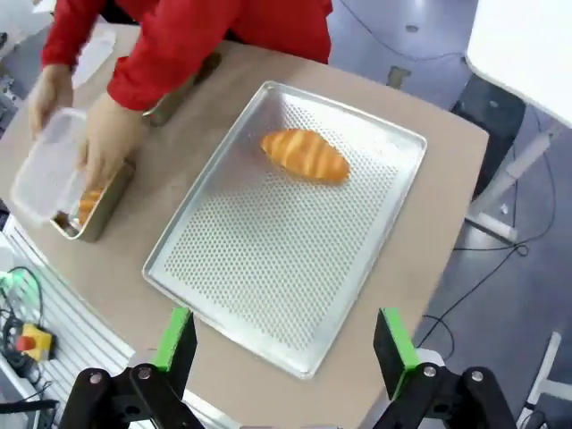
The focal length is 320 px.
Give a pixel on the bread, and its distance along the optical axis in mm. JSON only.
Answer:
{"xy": [303, 154], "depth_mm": 458}

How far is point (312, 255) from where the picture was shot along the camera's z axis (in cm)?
46.0

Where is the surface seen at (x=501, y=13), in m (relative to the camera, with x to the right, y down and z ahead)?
(0.537, -0.518, 0.555)

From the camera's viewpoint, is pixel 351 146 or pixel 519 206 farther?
pixel 519 206

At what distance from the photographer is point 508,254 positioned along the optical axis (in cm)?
123.1

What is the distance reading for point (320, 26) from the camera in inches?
23.85

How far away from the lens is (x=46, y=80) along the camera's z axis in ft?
1.382

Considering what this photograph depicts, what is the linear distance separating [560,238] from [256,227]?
1576 millimetres

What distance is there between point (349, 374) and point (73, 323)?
64.9 centimetres

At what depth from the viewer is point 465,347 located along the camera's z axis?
1.163 metres

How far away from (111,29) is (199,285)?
2.657 ft

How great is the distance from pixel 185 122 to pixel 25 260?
2.161ft

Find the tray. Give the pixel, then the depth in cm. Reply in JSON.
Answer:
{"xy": [269, 260], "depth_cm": 46.8}

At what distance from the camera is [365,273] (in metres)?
0.437

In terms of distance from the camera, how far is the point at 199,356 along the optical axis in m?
0.443

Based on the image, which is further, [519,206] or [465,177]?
[519,206]

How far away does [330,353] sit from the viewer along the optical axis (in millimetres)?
416

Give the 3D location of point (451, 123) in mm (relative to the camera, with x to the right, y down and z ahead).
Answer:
(282, -167, 488)

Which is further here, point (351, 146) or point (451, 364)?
point (451, 364)
